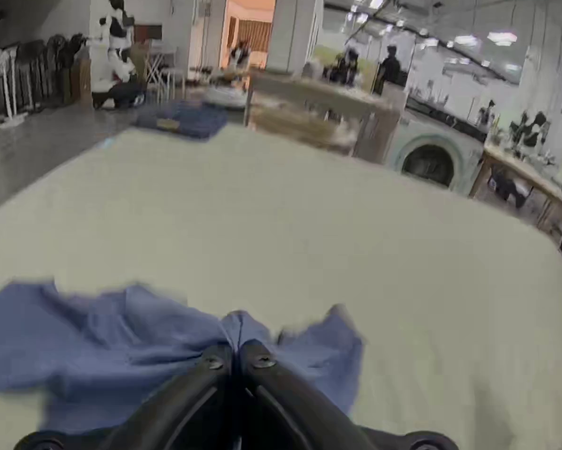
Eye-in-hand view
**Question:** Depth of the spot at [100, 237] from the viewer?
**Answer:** Roughly 13.8 in

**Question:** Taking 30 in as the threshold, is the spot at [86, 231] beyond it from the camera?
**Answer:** No

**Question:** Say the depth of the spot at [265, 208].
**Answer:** Roughly 20.7 in

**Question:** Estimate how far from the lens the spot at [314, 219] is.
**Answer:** Roughly 21.1 in

